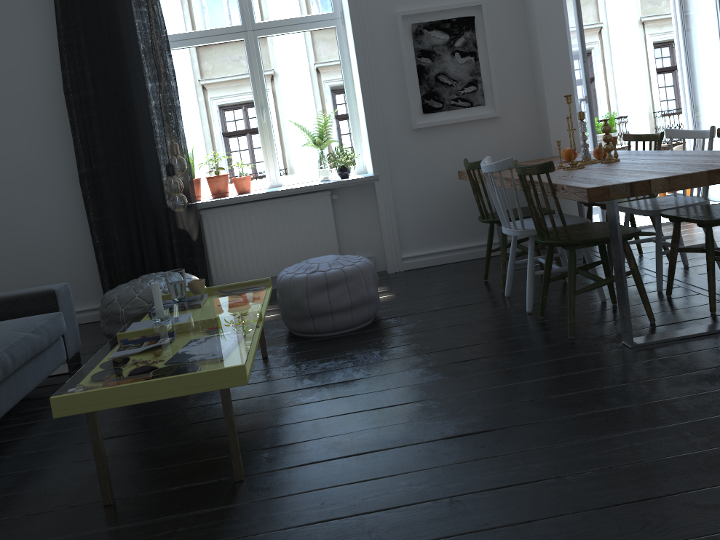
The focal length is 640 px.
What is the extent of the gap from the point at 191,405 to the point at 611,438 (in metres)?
1.74

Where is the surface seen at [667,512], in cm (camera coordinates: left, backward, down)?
(-77, -170, 60)

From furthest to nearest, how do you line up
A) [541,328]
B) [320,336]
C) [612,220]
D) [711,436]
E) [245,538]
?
[320,336] → [541,328] → [612,220] → [711,436] → [245,538]

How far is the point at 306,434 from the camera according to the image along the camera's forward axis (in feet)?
8.05

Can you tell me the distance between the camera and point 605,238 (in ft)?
9.58

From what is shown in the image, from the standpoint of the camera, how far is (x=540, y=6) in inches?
179

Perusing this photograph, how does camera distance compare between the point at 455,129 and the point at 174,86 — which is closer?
the point at 174,86

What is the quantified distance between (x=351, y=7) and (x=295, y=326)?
8.10 ft

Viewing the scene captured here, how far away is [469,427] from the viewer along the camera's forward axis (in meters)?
2.30

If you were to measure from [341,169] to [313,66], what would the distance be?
94cm

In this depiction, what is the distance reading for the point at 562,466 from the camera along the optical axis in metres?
1.98

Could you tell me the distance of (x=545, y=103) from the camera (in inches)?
185

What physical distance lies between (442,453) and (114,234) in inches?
130

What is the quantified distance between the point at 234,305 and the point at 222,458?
6.71 meters

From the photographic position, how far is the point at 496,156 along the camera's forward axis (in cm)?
492

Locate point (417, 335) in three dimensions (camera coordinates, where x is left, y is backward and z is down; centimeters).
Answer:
(-30, -339, 34)

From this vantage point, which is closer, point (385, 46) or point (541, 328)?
point (541, 328)

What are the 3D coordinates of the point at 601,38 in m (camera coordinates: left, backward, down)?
(-5.08, -13.01, -4.83)

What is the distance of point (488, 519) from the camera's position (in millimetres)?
1785

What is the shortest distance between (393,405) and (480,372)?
17.4 inches

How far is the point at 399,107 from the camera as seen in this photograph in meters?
4.79

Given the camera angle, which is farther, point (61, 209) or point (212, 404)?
point (61, 209)

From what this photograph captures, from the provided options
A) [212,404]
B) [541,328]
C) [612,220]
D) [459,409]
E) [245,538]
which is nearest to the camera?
[245,538]
